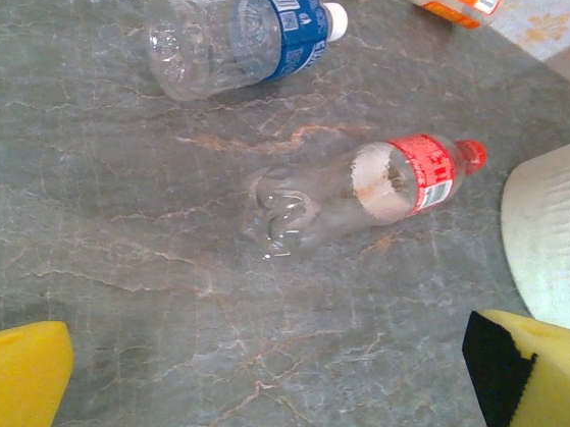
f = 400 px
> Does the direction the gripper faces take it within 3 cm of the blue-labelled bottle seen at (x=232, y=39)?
no
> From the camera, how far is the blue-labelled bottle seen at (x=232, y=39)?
about 24.3 cm
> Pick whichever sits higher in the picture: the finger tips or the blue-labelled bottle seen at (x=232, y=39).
the blue-labelled bottle seen at (x=232, y=39)
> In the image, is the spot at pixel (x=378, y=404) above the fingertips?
no
